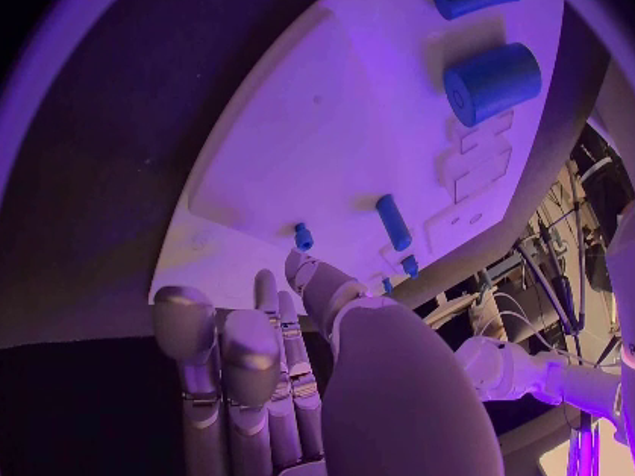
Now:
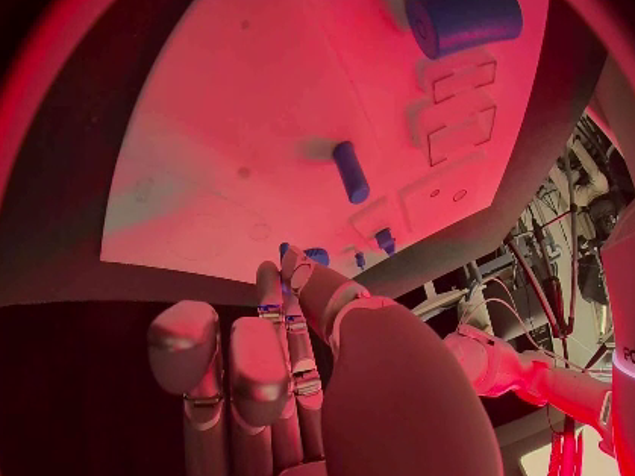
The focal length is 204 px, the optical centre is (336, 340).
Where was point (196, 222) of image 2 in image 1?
[245, 267]
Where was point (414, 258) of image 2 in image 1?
[431, 274]
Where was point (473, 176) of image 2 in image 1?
[487, 201]
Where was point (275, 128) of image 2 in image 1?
[327, 185]
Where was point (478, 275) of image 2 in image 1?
[487, 278]
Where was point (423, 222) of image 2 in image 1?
[442, 245]
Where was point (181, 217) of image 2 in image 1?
[231, 264]
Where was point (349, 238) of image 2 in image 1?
[377, 266]
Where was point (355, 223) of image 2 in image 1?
[384, 254]
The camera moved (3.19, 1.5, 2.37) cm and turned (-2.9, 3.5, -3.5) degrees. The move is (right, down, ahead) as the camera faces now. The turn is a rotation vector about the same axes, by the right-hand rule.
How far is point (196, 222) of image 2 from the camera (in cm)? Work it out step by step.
Match in image 1: (245, 267)
Lens distortion: too large to triangulate
Depth by eye ≈ 14.4 cm
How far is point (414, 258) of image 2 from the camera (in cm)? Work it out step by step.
Match in image 1: (431, 274)
Lens distortion: too large to triangulate
Depth by eye ≈ 43.9 cm
